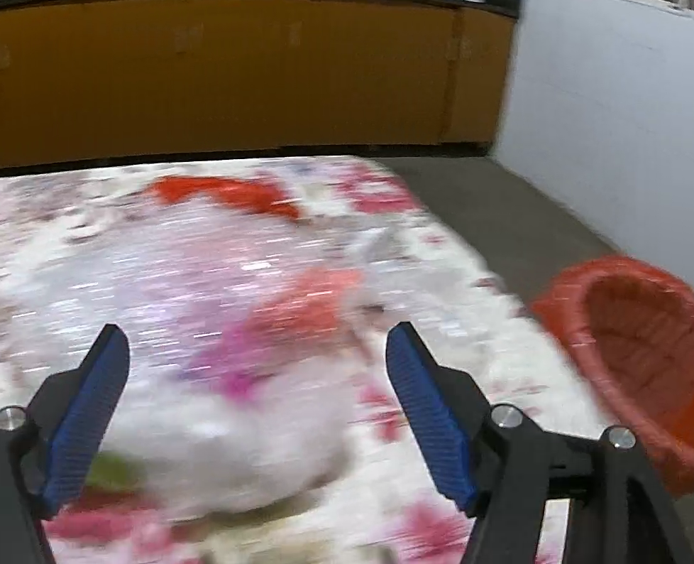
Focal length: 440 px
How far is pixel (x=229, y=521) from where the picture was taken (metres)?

0.188

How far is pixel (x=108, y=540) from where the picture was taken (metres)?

0.161

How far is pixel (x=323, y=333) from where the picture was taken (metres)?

0.256

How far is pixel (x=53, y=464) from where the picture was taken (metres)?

0.059

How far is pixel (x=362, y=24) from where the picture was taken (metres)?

1.549

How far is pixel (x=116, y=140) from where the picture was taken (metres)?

1.461

